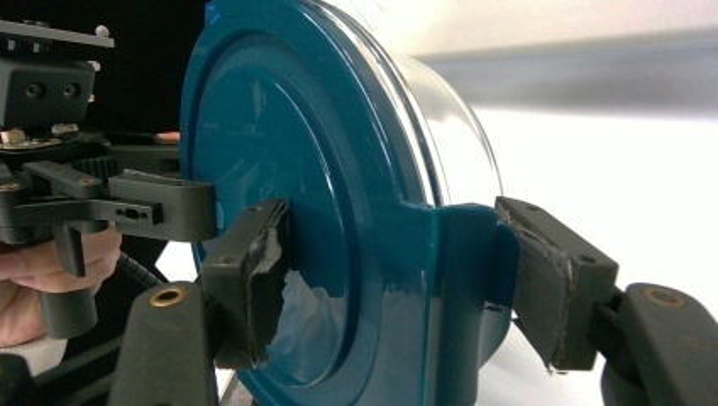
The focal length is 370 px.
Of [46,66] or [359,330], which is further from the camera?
[46,66]

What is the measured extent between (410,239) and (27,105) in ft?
0.661

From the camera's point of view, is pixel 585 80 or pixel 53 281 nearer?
pixel 53 281

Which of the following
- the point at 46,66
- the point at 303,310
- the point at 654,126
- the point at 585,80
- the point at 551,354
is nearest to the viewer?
the point at 551,354

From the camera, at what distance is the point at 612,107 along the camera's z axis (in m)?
0.215

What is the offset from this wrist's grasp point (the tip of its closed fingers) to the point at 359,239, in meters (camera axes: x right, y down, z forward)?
(-0.009, 0.001, -0.034)

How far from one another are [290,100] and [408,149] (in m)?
0.036

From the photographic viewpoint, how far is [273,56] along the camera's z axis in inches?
3.75

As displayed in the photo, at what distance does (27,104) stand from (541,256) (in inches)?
8.72

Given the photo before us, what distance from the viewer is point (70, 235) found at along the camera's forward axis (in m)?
0.149

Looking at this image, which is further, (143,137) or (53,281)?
(143,137)

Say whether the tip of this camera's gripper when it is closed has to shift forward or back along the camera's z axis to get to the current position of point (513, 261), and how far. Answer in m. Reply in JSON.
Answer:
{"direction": "back", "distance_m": 0.032}

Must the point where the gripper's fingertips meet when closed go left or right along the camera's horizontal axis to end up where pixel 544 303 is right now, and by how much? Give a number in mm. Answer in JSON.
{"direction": "right", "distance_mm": 27}

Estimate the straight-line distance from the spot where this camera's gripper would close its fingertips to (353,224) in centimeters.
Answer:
3.5

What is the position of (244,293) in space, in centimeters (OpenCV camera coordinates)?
(-2.0, 1.6, 6.5)

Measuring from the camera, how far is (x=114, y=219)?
13.7 cm

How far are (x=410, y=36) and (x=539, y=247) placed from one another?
0.316m

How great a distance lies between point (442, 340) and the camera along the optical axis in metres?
0.067

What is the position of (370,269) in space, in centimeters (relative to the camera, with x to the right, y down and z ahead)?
(0.2, 1.4, 7.7)

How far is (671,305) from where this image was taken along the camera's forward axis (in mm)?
60

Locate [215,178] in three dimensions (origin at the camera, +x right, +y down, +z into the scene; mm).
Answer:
(-57, -10, 147)

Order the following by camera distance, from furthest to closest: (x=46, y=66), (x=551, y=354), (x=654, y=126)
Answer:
(x=654, y=126) → (x=46, y=66) → (x=551, y=354)

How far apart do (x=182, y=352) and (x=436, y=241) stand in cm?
4.2

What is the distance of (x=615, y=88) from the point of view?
0.717 feet

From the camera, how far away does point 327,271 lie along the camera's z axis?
0.087m

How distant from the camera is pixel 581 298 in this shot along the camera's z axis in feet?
0.212

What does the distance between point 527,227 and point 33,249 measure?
22.2 centimetres
